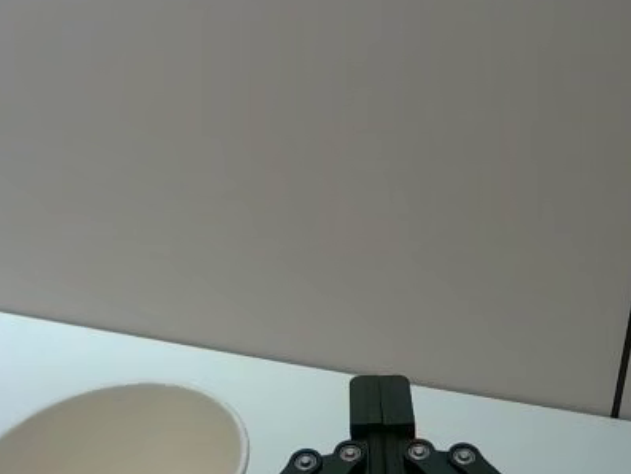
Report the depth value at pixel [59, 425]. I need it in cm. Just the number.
24.2
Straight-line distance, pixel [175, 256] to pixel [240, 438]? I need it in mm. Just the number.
279
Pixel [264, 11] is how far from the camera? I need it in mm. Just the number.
360
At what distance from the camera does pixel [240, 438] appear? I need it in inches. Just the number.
7.9
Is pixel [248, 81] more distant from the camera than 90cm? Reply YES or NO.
NO
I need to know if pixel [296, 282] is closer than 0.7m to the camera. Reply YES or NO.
YES
